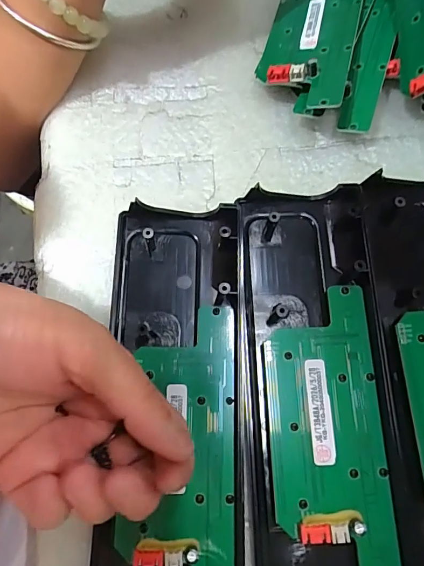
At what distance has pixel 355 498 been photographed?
0.623ft

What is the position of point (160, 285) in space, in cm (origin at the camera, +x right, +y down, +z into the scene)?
(-2.8, 0.1, 22.3)

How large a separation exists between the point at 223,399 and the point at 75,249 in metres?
0.116

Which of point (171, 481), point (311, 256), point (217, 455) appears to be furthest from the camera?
point (311, 256)

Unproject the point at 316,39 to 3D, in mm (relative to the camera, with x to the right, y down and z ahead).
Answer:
(66, -154, 259)

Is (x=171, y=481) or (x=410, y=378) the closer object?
(x=171, y=481)

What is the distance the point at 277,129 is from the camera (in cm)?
25.8

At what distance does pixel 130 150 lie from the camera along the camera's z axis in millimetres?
248

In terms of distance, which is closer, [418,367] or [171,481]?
[171,481]

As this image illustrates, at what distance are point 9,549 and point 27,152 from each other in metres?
0.249

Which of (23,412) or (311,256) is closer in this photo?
(23,412)

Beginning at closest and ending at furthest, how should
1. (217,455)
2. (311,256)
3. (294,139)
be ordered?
(217,455) → (311,256) → (294,139)

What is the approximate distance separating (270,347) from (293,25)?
8.28 inches

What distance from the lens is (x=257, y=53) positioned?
27.2 cm

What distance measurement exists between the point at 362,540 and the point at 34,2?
1.002 ft

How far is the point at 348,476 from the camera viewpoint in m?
0.193

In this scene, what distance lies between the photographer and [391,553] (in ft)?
0.605

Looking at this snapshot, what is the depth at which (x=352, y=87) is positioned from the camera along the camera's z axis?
0.246 metres

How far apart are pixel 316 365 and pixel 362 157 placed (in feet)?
0.436

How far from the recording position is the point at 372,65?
25.6cm

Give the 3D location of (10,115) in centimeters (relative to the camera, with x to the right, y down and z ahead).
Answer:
(-12.6, -10.5, 25.4)

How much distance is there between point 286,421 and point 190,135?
177mm

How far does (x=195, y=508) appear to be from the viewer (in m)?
0.188
